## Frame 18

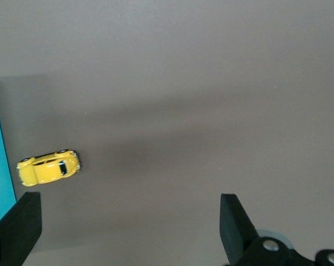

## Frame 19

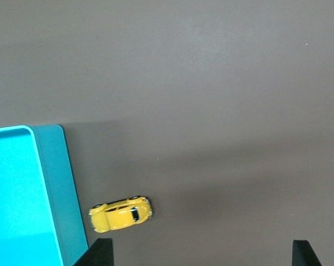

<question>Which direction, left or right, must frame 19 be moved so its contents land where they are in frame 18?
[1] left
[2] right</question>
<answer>1</answer>
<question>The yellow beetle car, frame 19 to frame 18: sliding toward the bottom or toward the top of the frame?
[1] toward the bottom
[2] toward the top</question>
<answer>2</answer>
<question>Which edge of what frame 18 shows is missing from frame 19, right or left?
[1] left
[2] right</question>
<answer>2</answer>
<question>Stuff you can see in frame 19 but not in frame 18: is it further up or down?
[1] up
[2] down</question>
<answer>1</answer>
